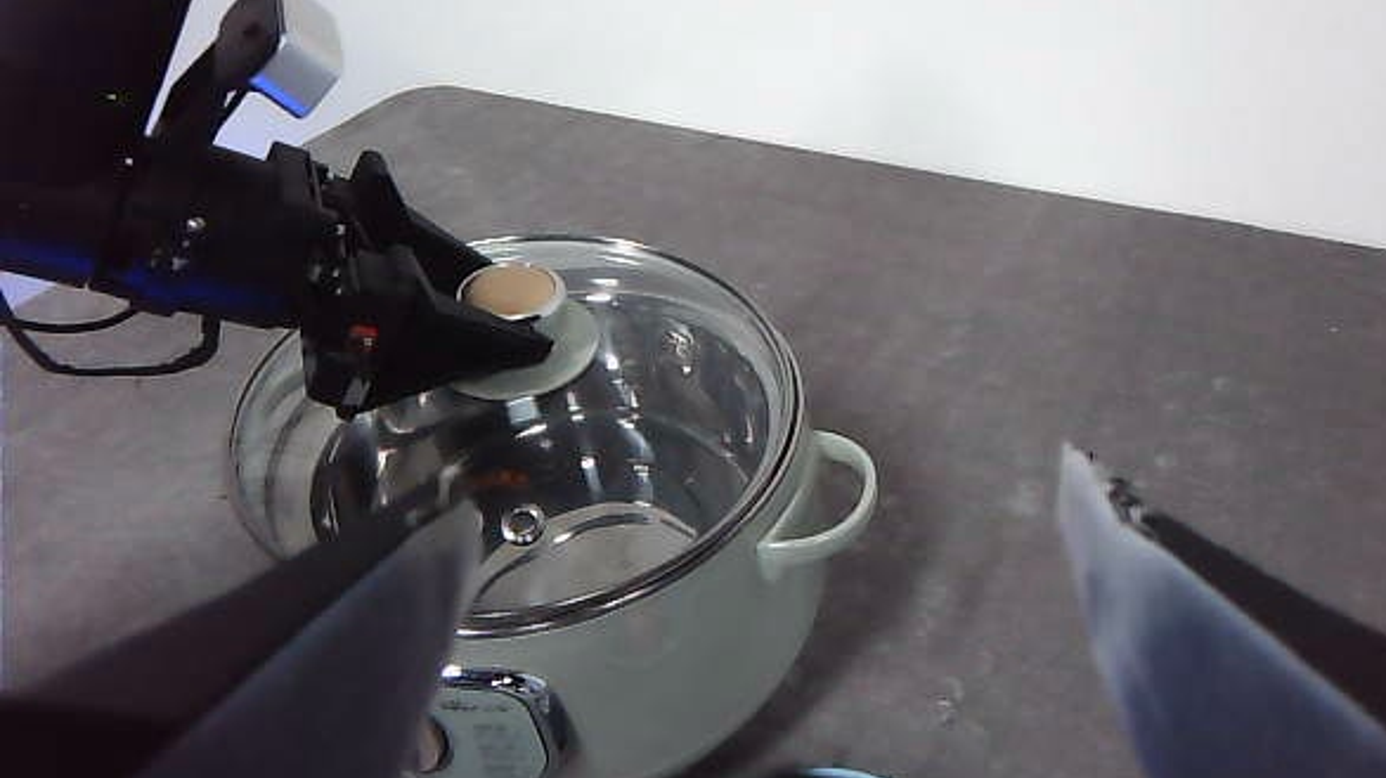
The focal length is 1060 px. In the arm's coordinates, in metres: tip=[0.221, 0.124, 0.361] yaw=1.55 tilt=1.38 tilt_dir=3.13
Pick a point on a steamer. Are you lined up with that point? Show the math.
Steamer: pixel (675, 642)
Where the gripper would land if lowered straight down: below the image
Error right in the image ≈ -0.044 m
Error up in the image ≈ 0.175 m
Image right, in the arm's axes = (cos(yaw), sin(yaw)) = (cos(1.55), sin(1.55)) = (0.021, 1.000)
Image up, in the arm's axes = (-sin(yaw), cos(yaw)) = (-1.000, 0.021)
Move = error right × image right + error up × image up = -0.044 × (0.021, 1.000) + 0.175 × (-1.000, 0.021) = (-0.176, -0.040) m
Goal = tip + move = (0.221, 0.124) + (-0.176, -0.040) = (0.045, 0.084) m
Length of the move = √((-0.176)² + (-0.040)²) = 0.180 m
Lined up (within 0.02 m)? 0.180 ≥ 0.02, so no
